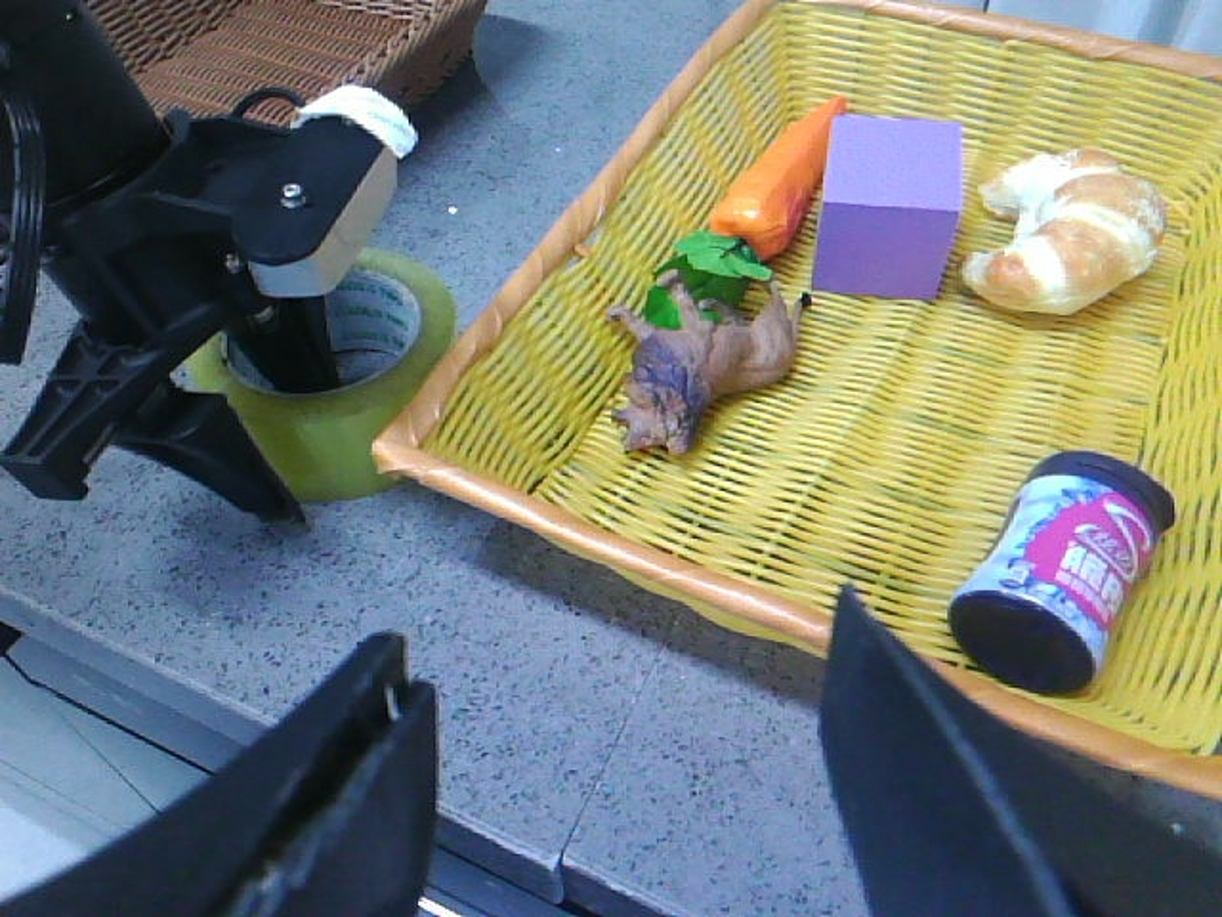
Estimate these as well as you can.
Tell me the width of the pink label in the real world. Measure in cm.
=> 3.2 centimeters
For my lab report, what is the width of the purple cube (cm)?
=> 5.8 centimeters
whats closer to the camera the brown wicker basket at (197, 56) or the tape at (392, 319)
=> the tape
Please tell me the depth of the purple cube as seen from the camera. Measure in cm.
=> 42.7 centimeters
